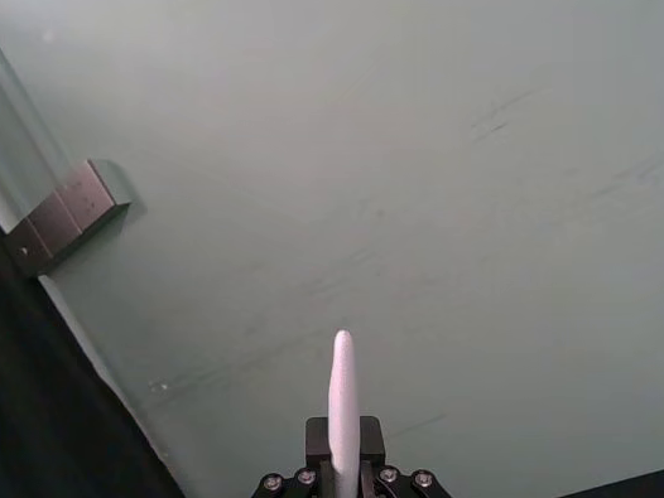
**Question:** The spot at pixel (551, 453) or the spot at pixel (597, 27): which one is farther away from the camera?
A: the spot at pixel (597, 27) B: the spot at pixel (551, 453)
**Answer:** B

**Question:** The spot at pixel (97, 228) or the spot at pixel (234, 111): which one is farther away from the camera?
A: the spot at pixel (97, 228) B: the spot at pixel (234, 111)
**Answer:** A

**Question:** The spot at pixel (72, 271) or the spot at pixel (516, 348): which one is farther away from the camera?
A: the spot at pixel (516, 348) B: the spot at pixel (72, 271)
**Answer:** B

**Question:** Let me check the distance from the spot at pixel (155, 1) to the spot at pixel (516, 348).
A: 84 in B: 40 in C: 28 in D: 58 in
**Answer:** C

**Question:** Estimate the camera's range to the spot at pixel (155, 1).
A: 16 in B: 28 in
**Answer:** B

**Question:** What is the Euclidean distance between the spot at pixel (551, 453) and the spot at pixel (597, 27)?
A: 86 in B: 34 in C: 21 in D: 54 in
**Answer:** C

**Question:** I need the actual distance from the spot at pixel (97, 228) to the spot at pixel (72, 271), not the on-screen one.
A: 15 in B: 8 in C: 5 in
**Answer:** C

